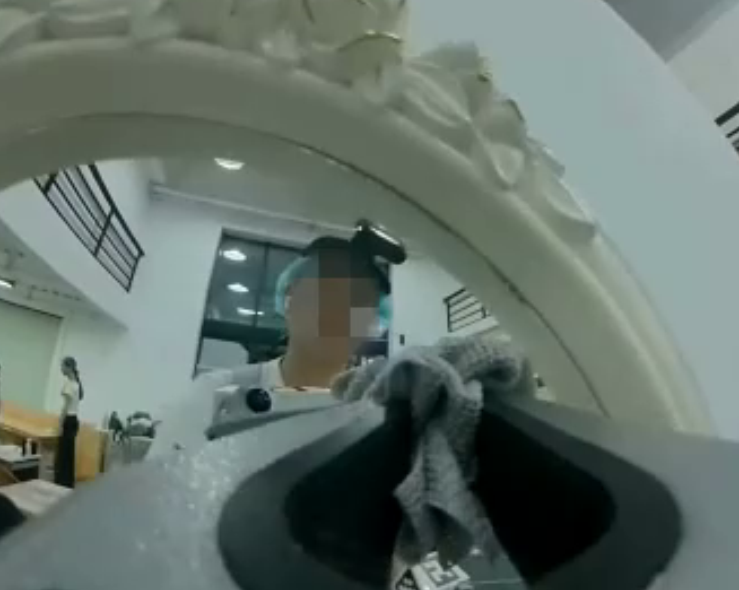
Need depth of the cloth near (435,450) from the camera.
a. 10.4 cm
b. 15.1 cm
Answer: a. 10.4 cm
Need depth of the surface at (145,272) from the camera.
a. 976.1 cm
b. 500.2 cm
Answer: b. 500.2 cm
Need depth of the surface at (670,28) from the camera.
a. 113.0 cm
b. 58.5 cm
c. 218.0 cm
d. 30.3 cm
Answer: c. 218.0 cm
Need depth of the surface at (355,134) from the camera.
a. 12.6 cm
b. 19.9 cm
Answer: a. 12.6 cm
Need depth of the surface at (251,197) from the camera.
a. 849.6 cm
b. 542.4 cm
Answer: b. 542.4 cm
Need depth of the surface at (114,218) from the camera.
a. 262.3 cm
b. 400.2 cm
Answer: b. 400.2 cm
